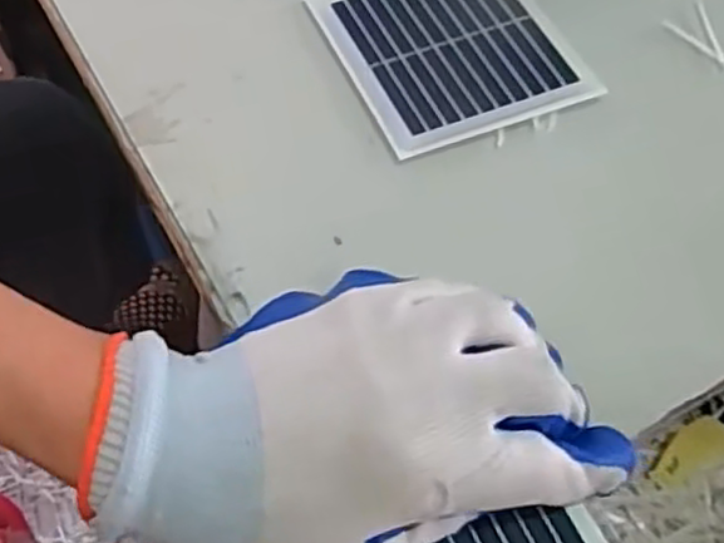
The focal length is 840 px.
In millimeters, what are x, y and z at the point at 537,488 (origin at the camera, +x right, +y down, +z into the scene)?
(47, 62, 270)

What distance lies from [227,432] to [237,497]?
0.018m

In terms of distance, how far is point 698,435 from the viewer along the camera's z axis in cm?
84.5

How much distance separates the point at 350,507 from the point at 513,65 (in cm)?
21.7

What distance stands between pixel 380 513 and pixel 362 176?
0.485 ft

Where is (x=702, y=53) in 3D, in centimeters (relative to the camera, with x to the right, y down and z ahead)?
(14.3, -9.8, 40.8)

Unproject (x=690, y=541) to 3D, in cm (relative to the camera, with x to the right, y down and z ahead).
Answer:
(26.1, 22.2, 81.9)

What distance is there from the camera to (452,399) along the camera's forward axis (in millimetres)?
254

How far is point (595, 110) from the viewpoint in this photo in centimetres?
38.1

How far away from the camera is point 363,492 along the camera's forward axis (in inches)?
9.55

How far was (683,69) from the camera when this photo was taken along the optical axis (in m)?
0.402

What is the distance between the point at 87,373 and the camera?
255 millimetres

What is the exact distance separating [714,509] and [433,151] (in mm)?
601

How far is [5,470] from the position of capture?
992mm

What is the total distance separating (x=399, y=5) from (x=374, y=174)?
0.091 meters

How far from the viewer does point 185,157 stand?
338mm

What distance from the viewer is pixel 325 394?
249 mm
